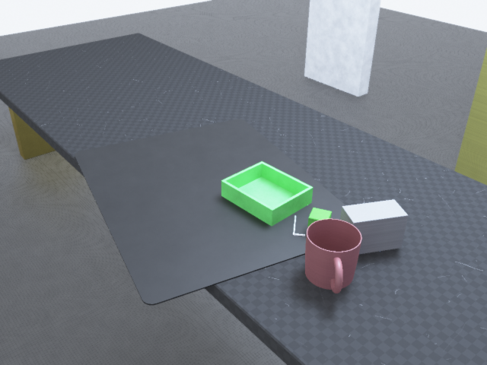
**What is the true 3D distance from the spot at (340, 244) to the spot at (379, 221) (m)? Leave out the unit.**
0.066

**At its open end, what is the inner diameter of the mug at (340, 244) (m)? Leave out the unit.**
0.073

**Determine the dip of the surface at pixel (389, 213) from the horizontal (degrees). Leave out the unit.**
1

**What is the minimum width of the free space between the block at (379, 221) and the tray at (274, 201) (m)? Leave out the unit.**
0.093

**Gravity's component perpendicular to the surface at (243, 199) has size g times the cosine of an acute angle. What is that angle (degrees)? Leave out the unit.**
89

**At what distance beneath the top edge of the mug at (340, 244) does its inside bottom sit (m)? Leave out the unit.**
0.065

